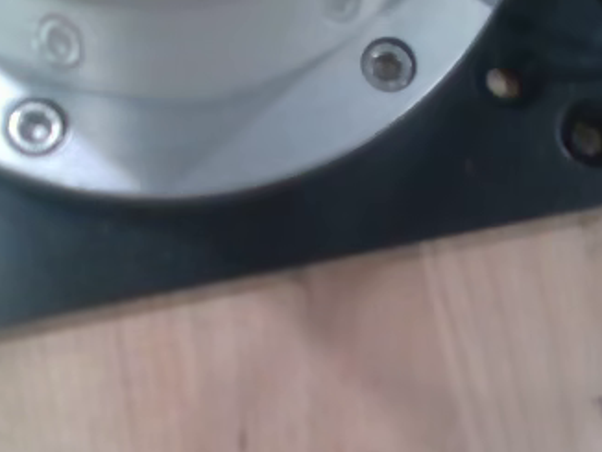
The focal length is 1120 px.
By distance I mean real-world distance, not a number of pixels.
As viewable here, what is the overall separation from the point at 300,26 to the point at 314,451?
8.4 cm

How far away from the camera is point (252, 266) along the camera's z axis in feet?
0.556

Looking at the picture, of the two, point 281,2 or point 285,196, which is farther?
point 285,196

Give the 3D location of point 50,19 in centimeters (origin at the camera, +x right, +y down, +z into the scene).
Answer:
(-2.3, -1.9, 10.8)

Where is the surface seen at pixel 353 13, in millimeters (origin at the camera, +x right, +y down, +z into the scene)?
(6, -23, 124)

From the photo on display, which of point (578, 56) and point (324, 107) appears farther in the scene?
point (578, 56)

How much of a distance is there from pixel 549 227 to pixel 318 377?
4.6 cm

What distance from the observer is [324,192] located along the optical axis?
0.167 meters

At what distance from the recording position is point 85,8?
104mm

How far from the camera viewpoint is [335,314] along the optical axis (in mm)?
182

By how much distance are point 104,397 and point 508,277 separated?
6.8 cm

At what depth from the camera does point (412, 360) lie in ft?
0.597

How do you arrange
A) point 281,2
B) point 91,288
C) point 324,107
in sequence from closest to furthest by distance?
point 281,2
point 324,107
point 91,288

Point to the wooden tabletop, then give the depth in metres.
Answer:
[340, 419], 0.180 metres

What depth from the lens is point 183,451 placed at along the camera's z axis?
0.178m

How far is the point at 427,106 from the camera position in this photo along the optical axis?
0.172 meters

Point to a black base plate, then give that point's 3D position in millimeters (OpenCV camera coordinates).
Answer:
(248,218), at (-8, -1, 166)

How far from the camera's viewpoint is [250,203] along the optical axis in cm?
16.7

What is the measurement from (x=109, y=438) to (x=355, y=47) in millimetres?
79
